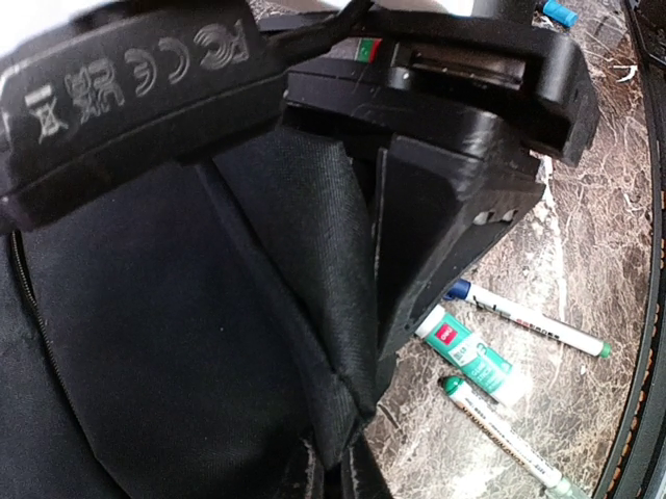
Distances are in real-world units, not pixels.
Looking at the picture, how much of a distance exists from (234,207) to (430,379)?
140mm

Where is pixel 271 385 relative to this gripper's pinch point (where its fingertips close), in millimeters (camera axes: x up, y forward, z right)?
(15, 5, -18)

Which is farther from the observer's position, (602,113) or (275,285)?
(602,113)

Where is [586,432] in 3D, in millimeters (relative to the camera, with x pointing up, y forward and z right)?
(-107, 151, 154)

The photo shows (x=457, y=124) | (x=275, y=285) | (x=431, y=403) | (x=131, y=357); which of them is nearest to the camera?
(x=457, y=124)

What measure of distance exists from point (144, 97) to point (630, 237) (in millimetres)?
279

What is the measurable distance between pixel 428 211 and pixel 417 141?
1.4 cm

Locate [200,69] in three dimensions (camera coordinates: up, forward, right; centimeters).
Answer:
(2.2, 3.8, -1.5)

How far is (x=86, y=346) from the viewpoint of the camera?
11.1 centimetres

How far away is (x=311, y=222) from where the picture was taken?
0.075m

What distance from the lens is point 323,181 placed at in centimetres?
7.2

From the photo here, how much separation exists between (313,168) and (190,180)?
0.247 ft

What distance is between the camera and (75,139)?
0.032 meters

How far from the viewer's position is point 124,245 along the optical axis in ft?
0.407

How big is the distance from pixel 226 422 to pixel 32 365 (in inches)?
3.69

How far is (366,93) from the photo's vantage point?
0.074 meters

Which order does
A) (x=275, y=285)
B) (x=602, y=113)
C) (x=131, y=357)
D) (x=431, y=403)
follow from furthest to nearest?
(x=602, y=113)
(x=431, y=403)
(x=131, y=357)
(x=275, y=285)

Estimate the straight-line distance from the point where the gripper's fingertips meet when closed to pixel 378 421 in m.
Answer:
0.094

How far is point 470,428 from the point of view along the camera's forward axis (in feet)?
0.544

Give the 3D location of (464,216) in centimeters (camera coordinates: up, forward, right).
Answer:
(0.7, 6.9, 2.9)

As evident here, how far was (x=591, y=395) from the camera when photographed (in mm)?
158

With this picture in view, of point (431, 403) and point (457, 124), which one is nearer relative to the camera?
point (457, 124)

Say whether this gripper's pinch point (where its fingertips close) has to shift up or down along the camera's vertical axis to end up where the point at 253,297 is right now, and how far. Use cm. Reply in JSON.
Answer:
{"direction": "up", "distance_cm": 4.0}

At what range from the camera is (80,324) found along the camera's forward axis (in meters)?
0.114

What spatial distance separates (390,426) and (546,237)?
149 millimetres

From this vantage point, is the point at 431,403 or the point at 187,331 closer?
the point at 187,331

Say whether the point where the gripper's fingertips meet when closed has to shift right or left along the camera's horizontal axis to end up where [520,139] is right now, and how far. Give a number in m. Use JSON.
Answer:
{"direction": "right", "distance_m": 0.040}
